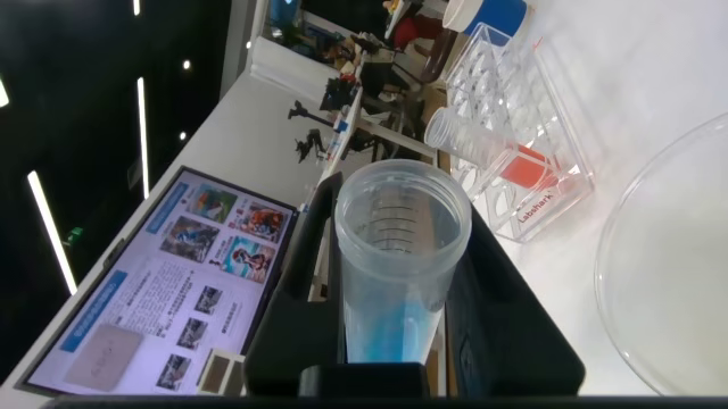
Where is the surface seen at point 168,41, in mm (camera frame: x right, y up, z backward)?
(-2053, 1769, -3974)

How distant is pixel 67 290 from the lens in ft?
11.795

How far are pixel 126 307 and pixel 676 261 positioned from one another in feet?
9.415

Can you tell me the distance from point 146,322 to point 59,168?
6.353ft

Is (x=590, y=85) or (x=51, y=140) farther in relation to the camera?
(x=51, y=140)

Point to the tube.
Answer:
(400, 267)

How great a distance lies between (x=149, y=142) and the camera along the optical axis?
4.201m

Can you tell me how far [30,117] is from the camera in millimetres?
2949

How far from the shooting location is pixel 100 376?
84.44 inches

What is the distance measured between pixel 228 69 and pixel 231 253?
3113mm

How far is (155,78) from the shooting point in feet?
13.045

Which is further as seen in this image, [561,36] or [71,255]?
[71,255]

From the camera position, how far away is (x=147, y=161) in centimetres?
425.7

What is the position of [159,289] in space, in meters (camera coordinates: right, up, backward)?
(-1.387, -0.603, -2.565)

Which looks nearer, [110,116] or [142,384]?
[142,384]

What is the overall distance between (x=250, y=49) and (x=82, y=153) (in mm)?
2316

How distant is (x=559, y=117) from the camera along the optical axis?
33.1 cm

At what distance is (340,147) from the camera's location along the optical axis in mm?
2458
